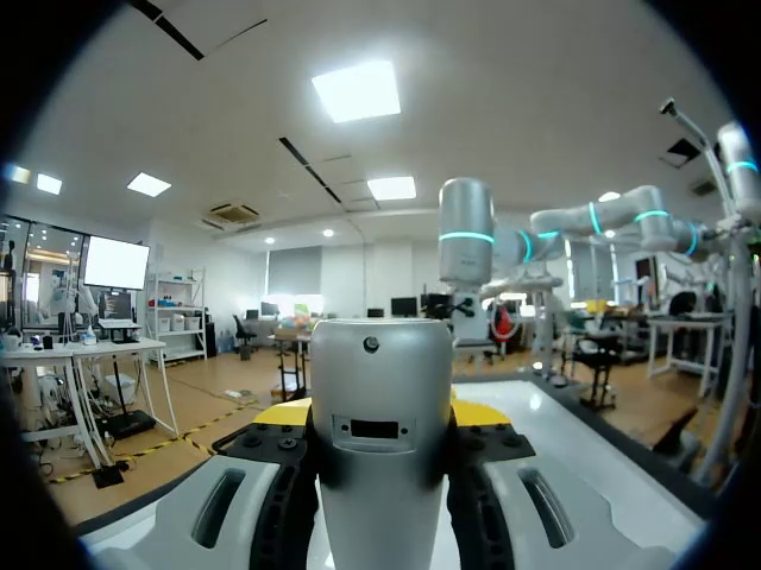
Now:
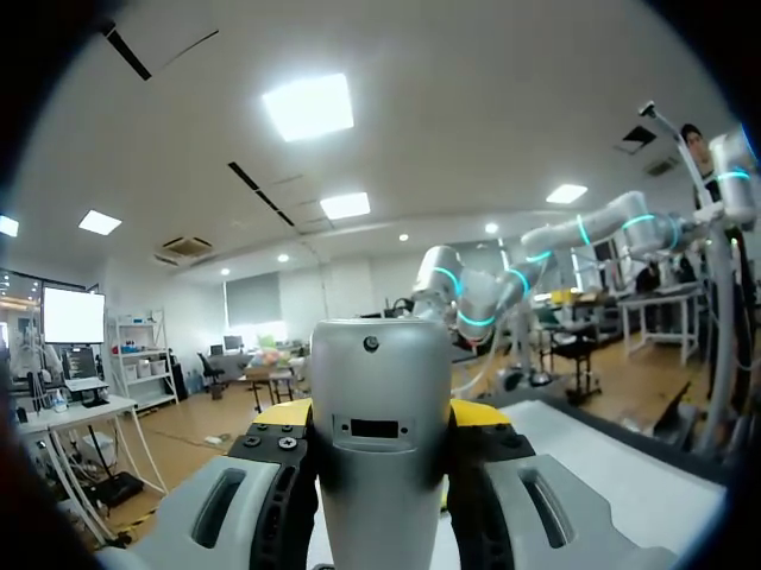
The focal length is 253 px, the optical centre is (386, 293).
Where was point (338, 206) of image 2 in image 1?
[384, 187]
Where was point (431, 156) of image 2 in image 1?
[476, 147]
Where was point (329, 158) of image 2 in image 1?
[377, 141]
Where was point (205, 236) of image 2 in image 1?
[252, 205]
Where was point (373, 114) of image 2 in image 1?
[419, 102]
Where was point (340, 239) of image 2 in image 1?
[385, 220]
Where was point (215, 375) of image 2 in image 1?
[247, 338]
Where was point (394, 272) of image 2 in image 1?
[435, 259]
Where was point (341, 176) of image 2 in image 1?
[388, 159]
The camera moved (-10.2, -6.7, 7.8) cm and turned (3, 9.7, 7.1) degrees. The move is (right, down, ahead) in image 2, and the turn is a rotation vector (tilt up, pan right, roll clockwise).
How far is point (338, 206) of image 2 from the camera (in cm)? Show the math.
Match in image 1: (384, 187)
Lens distortion: small
Corrected for the turn = (384, 187) rotated by (-3, -9.7, -7.1) degrees = (329, 204)
Disparity in x = 329 − 338 = -9 px, too small to triangulate
Estimated depth ≈ 316.6 cm
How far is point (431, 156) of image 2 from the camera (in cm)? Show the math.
Match in image 1: (476, 147)
Lens distortion: too large to triangulate
Estimated depth ≈ 237.6 cm
